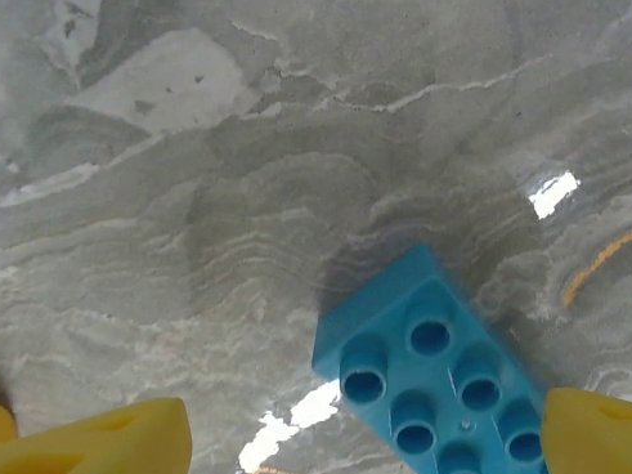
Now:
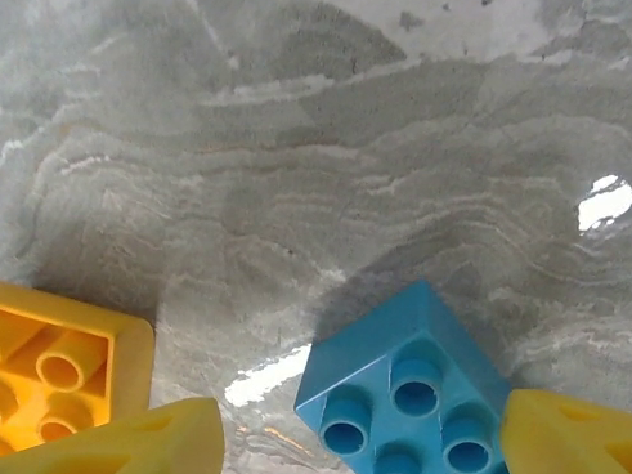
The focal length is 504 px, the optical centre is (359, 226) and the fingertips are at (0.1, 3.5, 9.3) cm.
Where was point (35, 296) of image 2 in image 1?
out of view
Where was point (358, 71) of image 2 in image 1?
[116, 154]
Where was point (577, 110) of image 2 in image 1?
[302, 148]
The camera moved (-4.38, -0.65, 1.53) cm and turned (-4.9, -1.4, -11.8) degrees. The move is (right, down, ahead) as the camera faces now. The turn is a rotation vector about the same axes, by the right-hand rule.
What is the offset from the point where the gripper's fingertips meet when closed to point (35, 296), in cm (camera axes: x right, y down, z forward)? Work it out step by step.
Match in image 1: out of view, so can't triangulate
Estimated depth ≈ 9.9 cm
Right of the camera = (x - centre x) · depth / focal length = (35 - 359) · 9.9 / 504 = -6.4 cm
Down from the camera = (y - centre y) · depth / focal length = (296 - 226) · 9.9 / 504 = 1.4 cm
From the fingertips = (right, down, depth) - fingertips = (-6.4, 1.4, 9.9) - (0.1, 3.5, 9.3) = (-6.5, -2.1, 0.6) cm
If I closed now, would that point be between the fingertips? no
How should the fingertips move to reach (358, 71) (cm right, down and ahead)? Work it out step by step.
Match in image 1: (116, 154)
Lens distortion: small
Corrected for the turn = (116, 154) rotated by (4.9, 1.4, 11.8) degrees = (151, 63)
Parallax in x = 151 - 358 = -207 px
Pixels from centre = 151 - 359 = -208 px
Depth = (focal length · move right - pixels from centre · move ahead) / parallax = (504 · (-4.38) - (-208) · 1.53) / (-207) = (-2207.52 - (-318.24)) / (-207) = -1889.28 / (-207) = 9.1 cm
Right of the camera = (x - centre x) · depth / focal length = (358 - 359) · 9.1 / 504 = 0.0 cm
Down from the camera = (y - centre y) · depth / focal length = (71 - 226) · 9.1 / 504 = -2.8 cm
From the fingertips = (right, down, depth) - fingertips = (0.0, -2.8, 9.1) - (0.1, 3.5, 9.3) = (-0.1, -6.3, -0.2) cm
If I closed now, would that point be between the fingertips? no
